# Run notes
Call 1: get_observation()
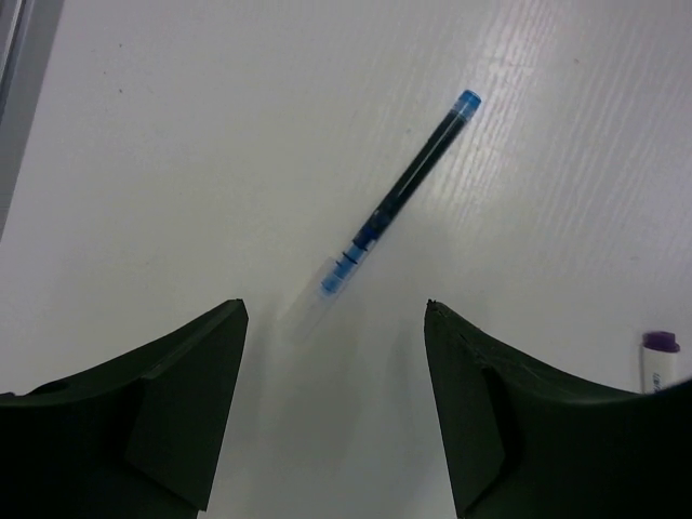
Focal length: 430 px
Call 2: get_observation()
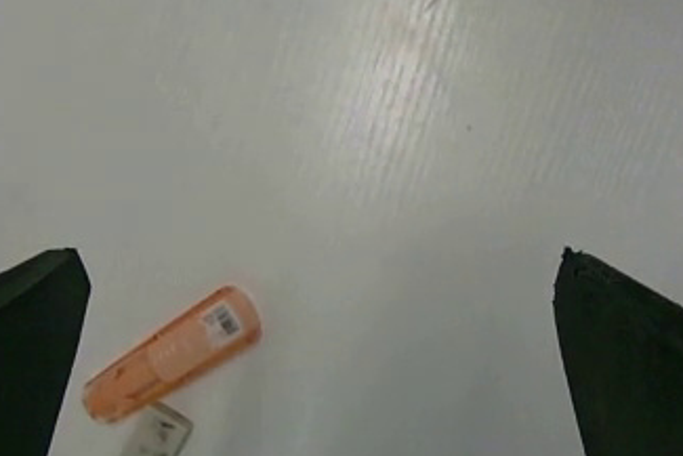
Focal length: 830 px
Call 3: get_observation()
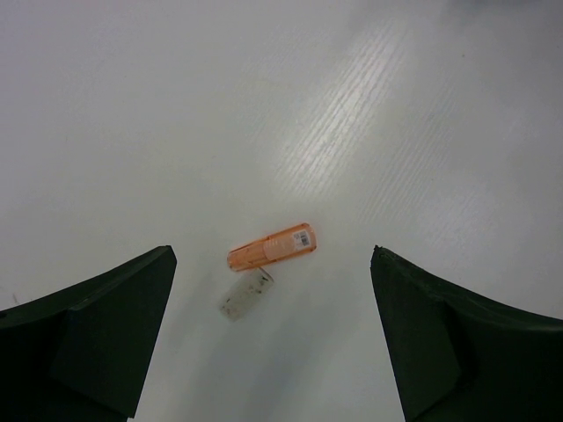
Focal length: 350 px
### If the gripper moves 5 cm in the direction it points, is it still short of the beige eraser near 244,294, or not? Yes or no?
Yes.

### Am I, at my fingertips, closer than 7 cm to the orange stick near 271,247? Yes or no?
No.

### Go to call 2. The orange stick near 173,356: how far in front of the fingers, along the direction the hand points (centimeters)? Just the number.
8.5

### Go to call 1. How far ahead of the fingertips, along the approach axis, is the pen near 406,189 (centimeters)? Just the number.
6.9

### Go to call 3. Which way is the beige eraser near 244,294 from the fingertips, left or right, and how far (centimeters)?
left 3.0

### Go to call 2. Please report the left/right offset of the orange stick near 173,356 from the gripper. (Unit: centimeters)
left 6.8

